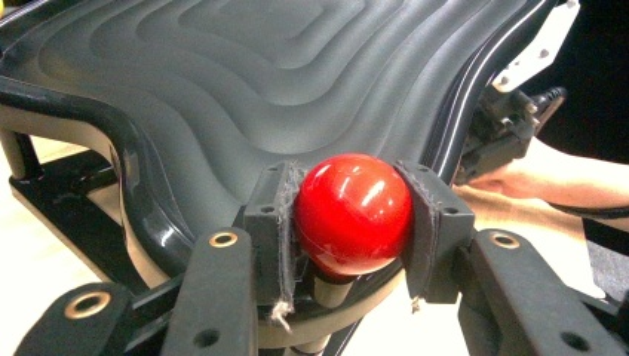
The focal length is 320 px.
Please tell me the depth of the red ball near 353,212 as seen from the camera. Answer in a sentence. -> The estimated depth of the red ball near 353,212 from the camera is 80 millimetres.
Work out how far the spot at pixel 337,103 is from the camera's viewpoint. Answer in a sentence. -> The depth of the spot at pixel 337,103 is 182 millimetres.
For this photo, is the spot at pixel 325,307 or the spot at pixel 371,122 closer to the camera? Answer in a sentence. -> The nearer to the camera, of the spot at pixel 325,307 and the spot at pixel 371,122, is the spot at pixel 325,307.
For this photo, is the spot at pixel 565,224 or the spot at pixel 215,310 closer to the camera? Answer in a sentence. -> Weighing the spot at pixel 565,224 against the spot at pixel 215,310 for camera distance, the nearer is the spot at pixel 215,310.
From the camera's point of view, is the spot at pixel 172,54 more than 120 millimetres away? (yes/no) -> yes
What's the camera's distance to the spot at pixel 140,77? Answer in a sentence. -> Seen from the camera, the spot at pixel 140,77 lies at a depth of 188 millimetres.
